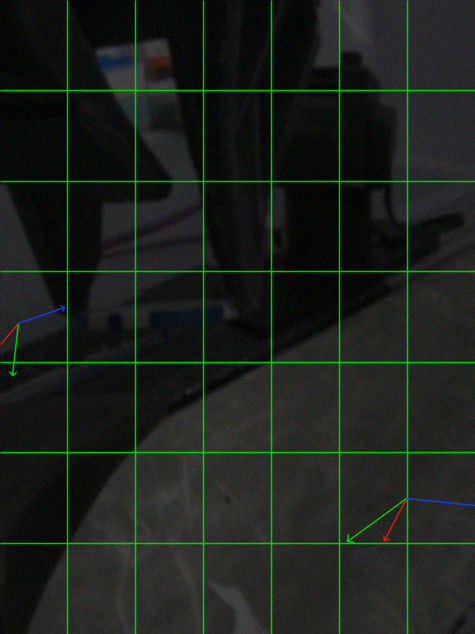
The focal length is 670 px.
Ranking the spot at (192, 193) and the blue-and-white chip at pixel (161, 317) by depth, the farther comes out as the spot at (192, 193).
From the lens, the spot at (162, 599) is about 10 inches away.
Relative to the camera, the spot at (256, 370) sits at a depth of 16 inches.
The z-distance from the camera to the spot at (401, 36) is 28 inches.
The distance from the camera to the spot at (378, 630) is 10 inches.
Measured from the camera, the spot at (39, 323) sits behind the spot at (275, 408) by 4 inches.
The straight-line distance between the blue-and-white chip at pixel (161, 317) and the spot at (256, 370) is 11 inches.
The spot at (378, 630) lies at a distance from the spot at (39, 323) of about 12 inches.
